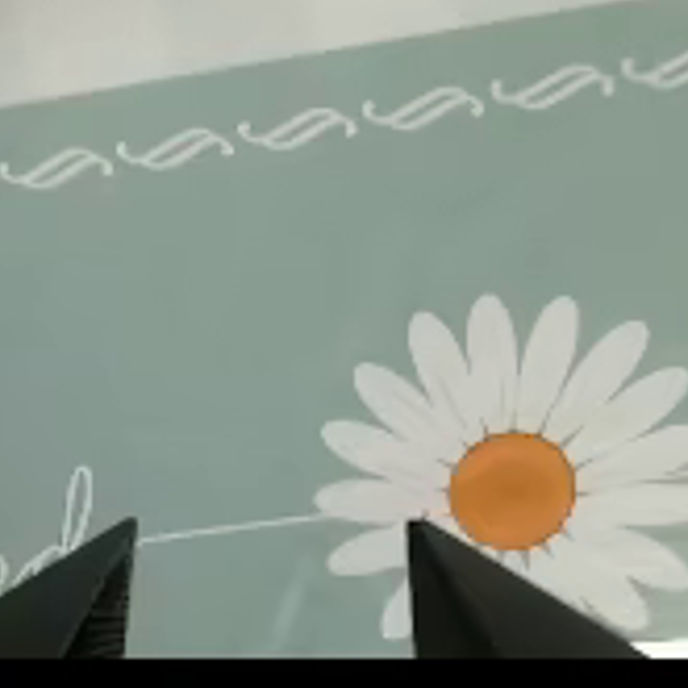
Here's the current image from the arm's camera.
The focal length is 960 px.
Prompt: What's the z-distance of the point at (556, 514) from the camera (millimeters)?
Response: I'd estimate 300 millimeters.

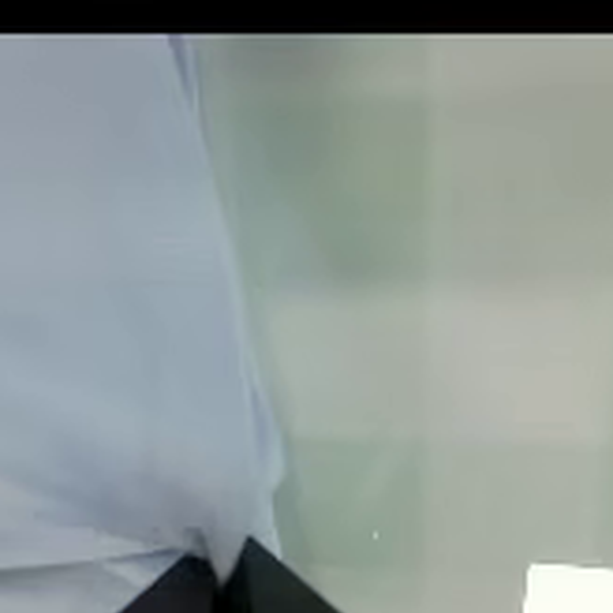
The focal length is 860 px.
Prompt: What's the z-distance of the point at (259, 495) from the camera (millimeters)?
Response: I'd estimate 217 millimeters.

